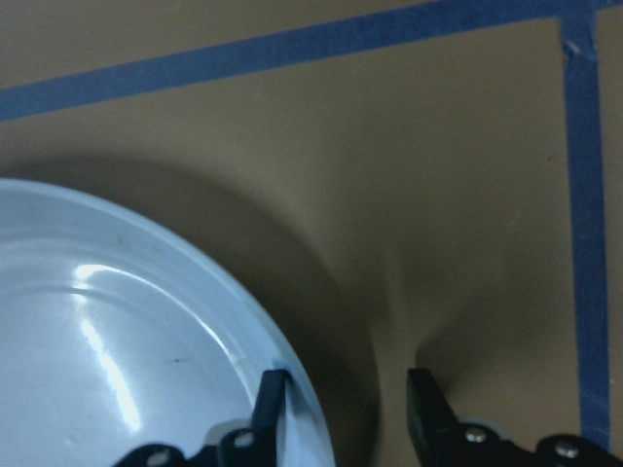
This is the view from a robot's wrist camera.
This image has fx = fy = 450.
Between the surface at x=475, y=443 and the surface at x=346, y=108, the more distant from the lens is the surface at x=346, y=108.
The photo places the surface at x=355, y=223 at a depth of 14.6 cm.
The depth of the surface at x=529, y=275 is 14.4 cm.
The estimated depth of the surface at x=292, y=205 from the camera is 14.6 cm.
